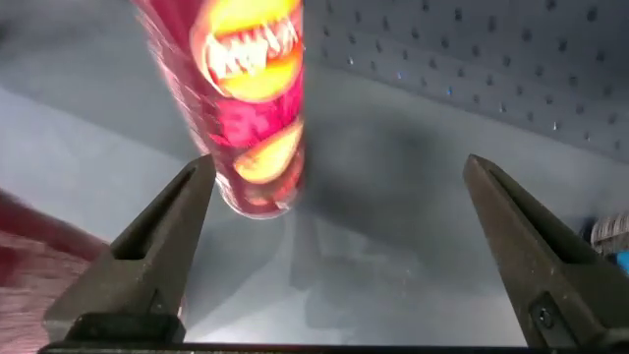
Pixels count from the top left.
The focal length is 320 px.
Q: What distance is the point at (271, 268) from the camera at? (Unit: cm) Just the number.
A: 23.2
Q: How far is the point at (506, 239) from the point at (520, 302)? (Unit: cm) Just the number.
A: 1.7
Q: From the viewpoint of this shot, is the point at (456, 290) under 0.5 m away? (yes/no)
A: yes
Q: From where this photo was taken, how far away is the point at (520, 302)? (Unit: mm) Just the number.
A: 90
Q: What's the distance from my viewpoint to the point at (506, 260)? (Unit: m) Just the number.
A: 0.096
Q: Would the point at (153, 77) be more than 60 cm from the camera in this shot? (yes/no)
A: no
